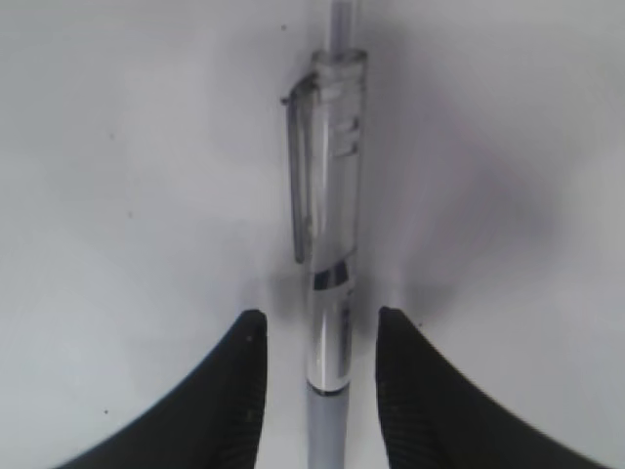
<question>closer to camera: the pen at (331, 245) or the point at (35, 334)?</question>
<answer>The pen at (331, 245), it seems.</answer>
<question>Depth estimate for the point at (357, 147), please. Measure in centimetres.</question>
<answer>The camera is 9.7 cm from the point at (357, 147).</answer>
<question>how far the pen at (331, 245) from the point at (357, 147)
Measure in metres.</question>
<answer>~0.023 m</answer>
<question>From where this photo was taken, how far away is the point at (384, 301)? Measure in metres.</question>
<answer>Approximately 0.121 m.</answer>
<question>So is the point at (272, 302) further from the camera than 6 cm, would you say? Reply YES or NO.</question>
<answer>YES</answer>
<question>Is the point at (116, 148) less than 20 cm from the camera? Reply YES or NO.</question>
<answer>YES</answer>
